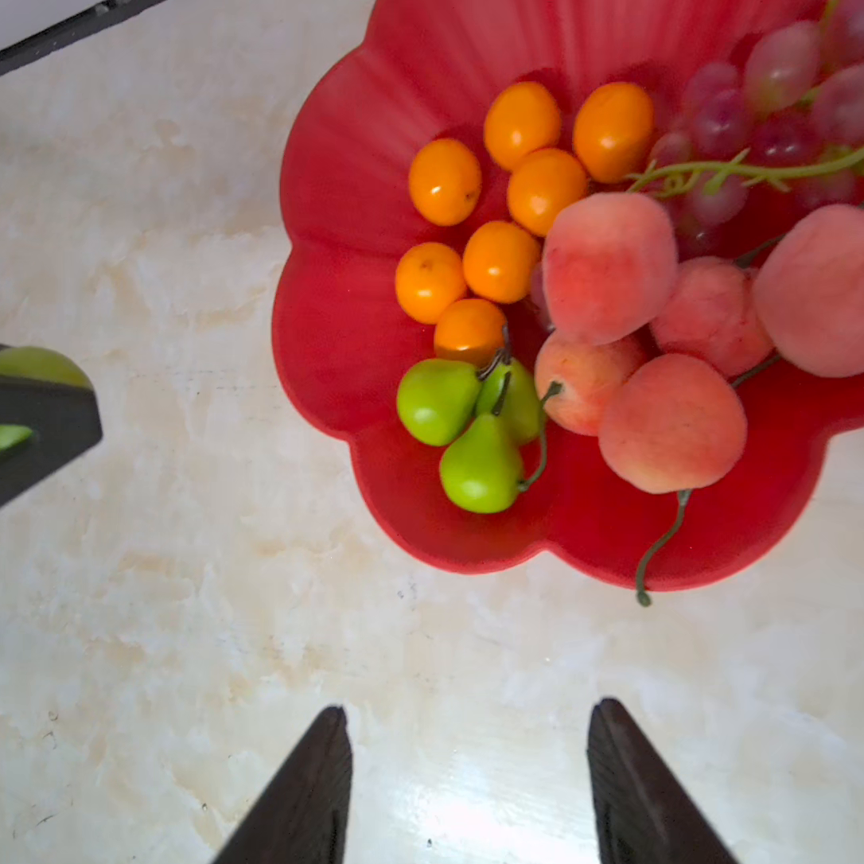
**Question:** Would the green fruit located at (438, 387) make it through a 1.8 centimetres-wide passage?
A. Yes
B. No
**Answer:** B

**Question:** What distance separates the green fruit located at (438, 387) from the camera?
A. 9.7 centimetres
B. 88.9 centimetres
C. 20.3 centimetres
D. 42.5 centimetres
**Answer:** C

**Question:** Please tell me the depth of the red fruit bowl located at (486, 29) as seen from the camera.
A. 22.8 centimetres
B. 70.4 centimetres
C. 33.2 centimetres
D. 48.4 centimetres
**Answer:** A

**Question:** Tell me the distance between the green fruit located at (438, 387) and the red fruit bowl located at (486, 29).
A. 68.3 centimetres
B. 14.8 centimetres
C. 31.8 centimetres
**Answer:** B

